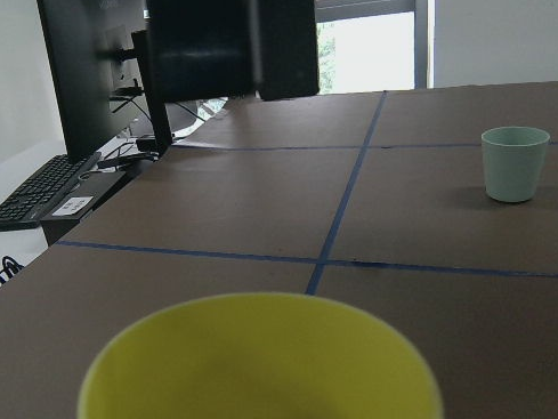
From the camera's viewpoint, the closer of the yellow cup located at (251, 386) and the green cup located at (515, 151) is the yellow cup.
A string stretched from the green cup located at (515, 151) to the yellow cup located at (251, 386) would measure 65.1 cm.
